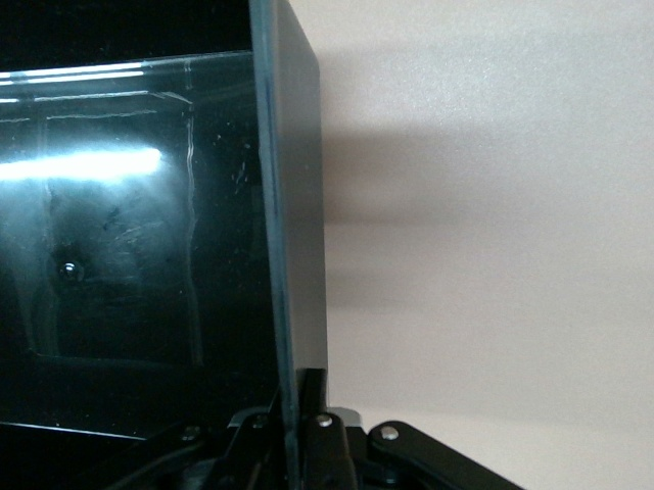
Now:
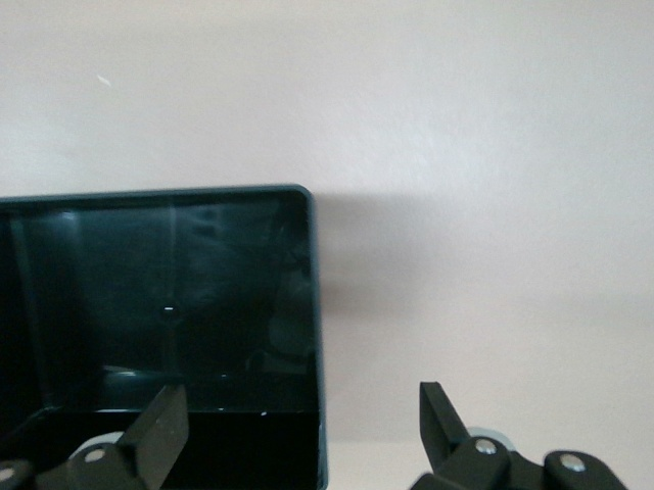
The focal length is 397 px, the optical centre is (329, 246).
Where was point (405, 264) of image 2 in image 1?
[509, 185]
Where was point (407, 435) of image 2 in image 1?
[503, 419]
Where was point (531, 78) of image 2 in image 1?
out of view
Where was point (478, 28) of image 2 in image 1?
out of view
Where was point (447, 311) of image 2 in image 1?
[572, 253]
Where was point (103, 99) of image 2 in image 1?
out of view
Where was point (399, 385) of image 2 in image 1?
[494, 356]
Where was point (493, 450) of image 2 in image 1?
on the gripper
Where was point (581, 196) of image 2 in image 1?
out of view
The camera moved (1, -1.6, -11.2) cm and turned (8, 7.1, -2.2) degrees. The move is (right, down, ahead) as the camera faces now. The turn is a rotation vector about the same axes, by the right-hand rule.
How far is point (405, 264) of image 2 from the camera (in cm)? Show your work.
Match in image 1: (509, 185)
Lens distortion: small
Without the rotation = (509, 185) rotated by (-8, -7.1, 2.2) degrees = (452, 248)
Shift in x = 452 - 405 = 47 px
Pixels from centre = 452 - 329 = 123 px
Depth = (focal length * move right - pixels from centre * move ahead) / shift = (397 * 1 - 123 * (-11.2)) / 47 = (397 - (-1377.6)) / 47 = 1774.6 / 47 = 37.8 cm
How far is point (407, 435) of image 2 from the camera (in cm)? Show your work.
Match in image 1: (503, 419)
Lens distortion: small
Without the rotation = (503, 419) rotated by (-8, -7.1, 2.2) degrees = (450, 486)
Shift in y = 486 - 435 = 51 px
Pixels from centre = 486 - 246 = 240 px
Depth = (focal length * move down - pixels from centre * move ahead) / shift = (397 * (-1.6) - 240 * (-11.2)) / 51 = (-635.2 - (-2688)) / 51 = 2052.8 / 51 = 40.3 cm
